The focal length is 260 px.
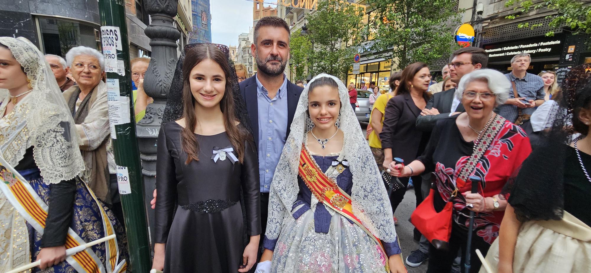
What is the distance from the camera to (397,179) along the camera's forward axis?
2.25m

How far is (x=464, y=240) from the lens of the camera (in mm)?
2055

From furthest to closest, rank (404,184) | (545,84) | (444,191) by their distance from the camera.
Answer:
(545,84), (404,184), (444,191)

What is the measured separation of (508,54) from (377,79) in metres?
8.82

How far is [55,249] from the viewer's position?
1621 millimetres

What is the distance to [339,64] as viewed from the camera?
17453 millimetres

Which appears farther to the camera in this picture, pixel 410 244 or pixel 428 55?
pixel 428 55

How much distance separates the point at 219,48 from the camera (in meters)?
1.73

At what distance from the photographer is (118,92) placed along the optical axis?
1.34 meters

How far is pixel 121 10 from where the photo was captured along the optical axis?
1274 millimetres

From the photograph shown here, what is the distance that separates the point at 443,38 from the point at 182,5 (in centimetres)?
2002

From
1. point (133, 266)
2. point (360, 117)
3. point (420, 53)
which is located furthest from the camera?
point (360, 117)

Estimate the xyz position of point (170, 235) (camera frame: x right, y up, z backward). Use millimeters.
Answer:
(-779, -619, -1613)

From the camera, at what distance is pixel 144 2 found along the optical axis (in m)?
2.60

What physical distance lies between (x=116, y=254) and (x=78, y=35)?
7804mm

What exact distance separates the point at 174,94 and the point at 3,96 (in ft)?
4.82

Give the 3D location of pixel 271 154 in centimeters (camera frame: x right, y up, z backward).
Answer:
(-20, -15, -215)

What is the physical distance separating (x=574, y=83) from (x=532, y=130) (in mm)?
2125

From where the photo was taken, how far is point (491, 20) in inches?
454

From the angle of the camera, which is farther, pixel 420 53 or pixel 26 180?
pixel 420 53

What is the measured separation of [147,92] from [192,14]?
46.1 m

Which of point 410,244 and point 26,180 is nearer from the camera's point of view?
point 26,180

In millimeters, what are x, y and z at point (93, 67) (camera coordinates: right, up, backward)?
(-1981, 674, -2535)
